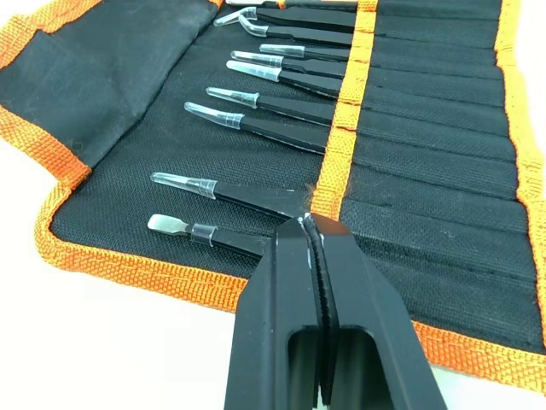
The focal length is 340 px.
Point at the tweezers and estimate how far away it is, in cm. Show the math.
Location: (316, 67)
Opposite edges: (231, 54), (344, 71)
Apparent size = √((344 - 231)² + (71 - 54)²) = 114 px
Real size ≈ 5.0 cm
Depth = focal length · real size / apparent size = 340 · 5.0 / 114 = 14.9 cm
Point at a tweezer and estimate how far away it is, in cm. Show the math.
Location: (325, 85)
Opposite edges: (227, 66), (339, 89)
Apparent size = √((339 - 227)² + (89 - 66)²) = 114 px
Real size ≈ 5.0 cm
Depth = focal length · real size / apparent size = 340 · 5.0 / 114 = 14.9 cm
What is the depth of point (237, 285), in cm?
9.4
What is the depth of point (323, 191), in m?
0.110
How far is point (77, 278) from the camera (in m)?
0.102
